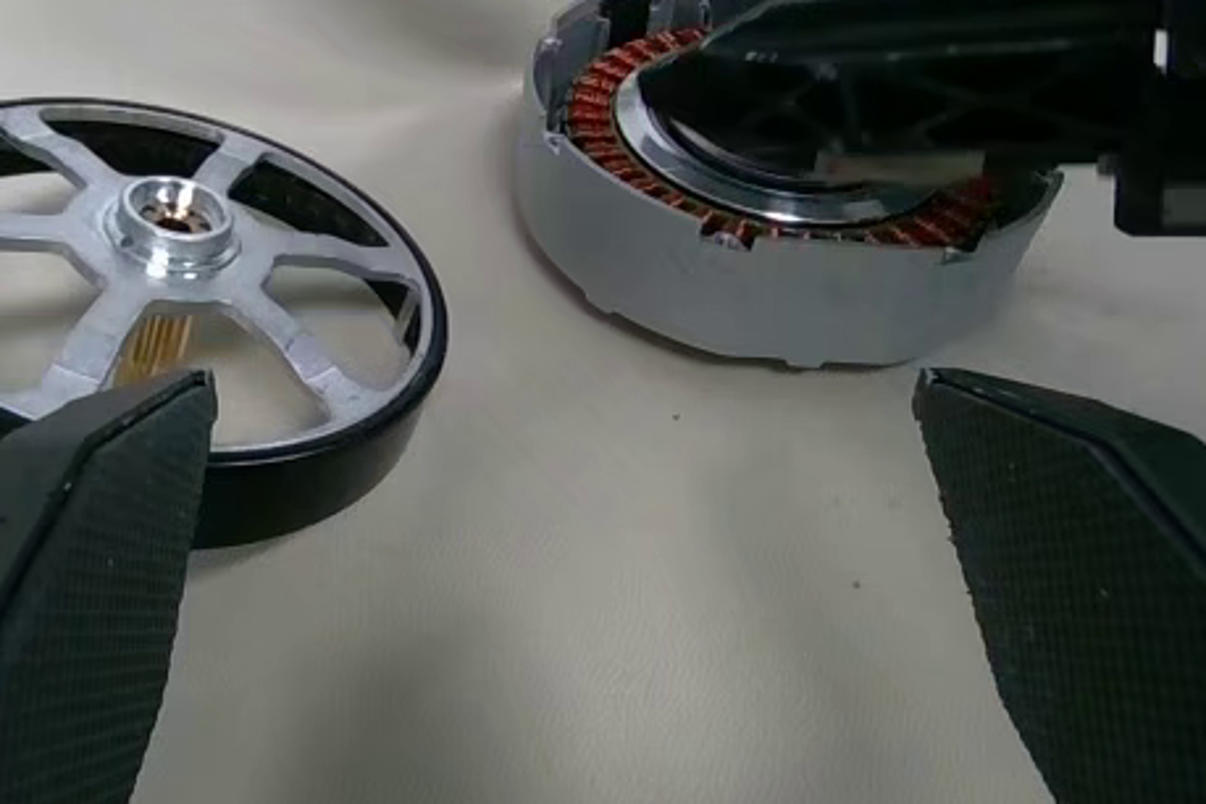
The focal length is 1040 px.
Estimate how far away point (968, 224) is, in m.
0.168
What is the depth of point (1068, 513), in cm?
7.8
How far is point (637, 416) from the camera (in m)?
0.163
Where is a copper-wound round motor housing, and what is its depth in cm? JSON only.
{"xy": [894, 274], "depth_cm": 15.7}
